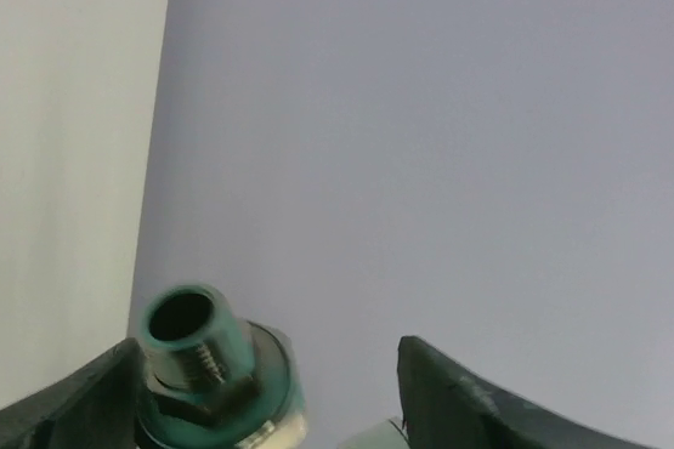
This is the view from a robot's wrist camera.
Left or right: where is the fitting @ (222, 421) relative to the jaws?
A. right B. left

B

How far off is the fitting @ (222, 421) from whoever took this picture?
A. 17.7 cm B. 12.5 cm

A

